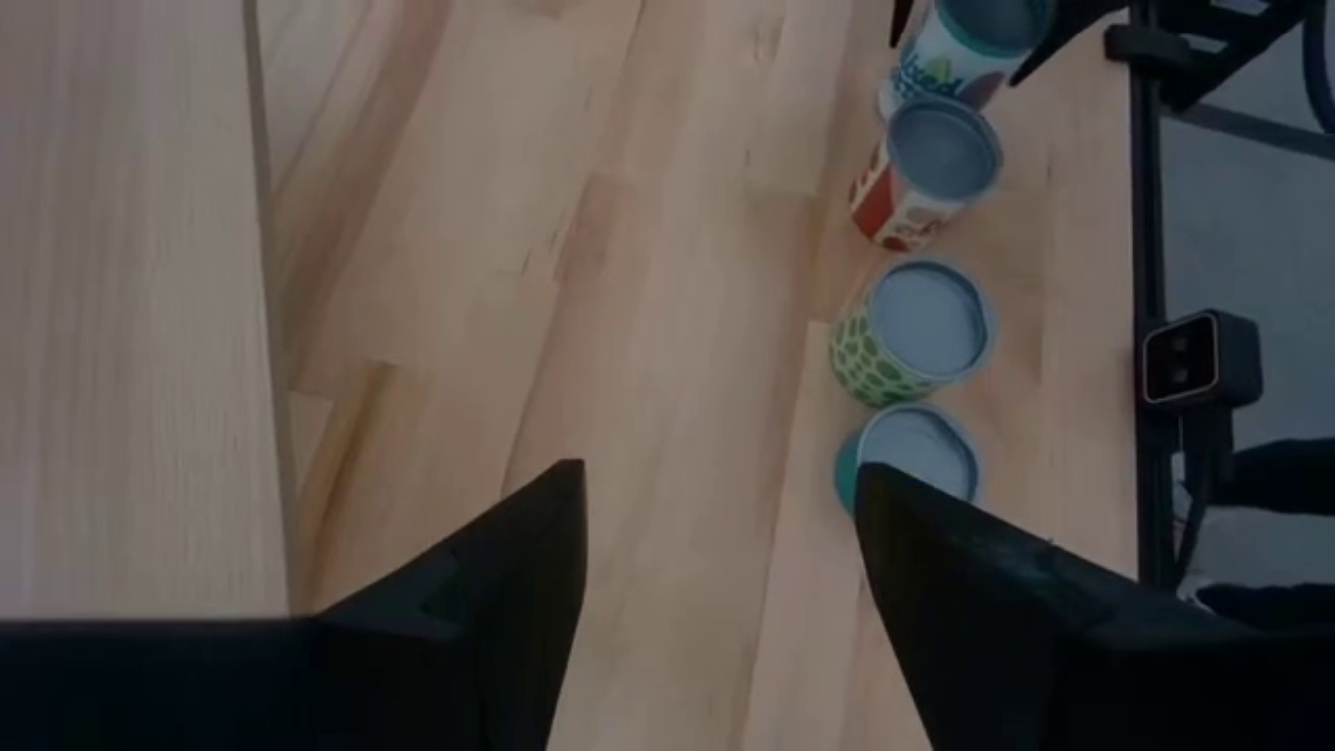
Prompt: the can @ (933, 167), width
Response: Best guess: 5.6cm.

Prompt: How far from the camera would you say the can @ (933, 167) is?
Response: Roughly 35.6cm.

